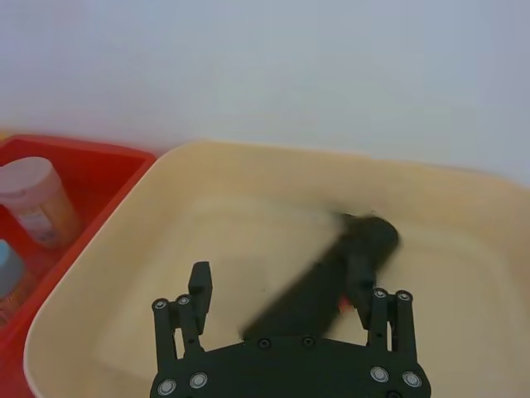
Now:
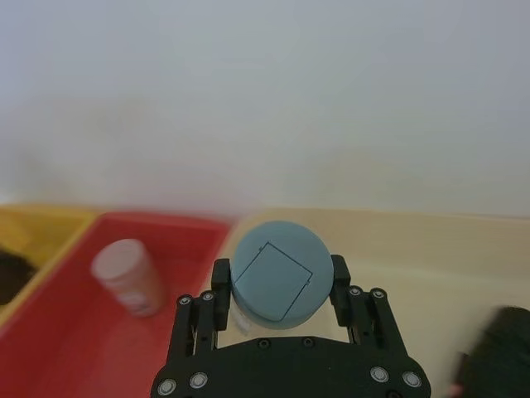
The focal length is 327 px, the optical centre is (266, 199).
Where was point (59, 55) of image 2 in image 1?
out of view
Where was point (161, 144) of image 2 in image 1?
[84, 55]
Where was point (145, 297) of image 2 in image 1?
[51, 224]
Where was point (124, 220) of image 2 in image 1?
[38, 143]
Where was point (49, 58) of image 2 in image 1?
out of view
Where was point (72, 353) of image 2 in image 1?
out of view
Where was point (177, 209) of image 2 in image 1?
[103, 139]
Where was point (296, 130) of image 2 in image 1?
[232, 48]
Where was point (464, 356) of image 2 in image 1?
hidden
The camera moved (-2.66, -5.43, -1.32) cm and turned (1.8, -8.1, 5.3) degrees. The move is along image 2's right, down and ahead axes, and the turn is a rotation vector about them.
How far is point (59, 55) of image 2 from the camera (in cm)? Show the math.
Match in image 1: out of view, so can't triangulate
Estimated depth ≈ 29.6 cm
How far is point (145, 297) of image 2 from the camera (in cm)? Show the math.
Match in image 1: (51, 224)
Lens distortion: small
Corrected for the turn = (51, 224) rotated by (-1.8, 8.1, -5.3) degrees = (115, 248)
Parallax in y = 248 - 297 = -49 px
Pixels from centre = 248 - 199 = 49 px
Depth = (focal length × move down - pixels from centre × move ahead) / parallax = (327 × (-5.43) - 49 × (-1.32)) / (-49) = (-1775.61 - (-64.68)) / (-49) = -1710.93 / (-49) = 34.9 cm
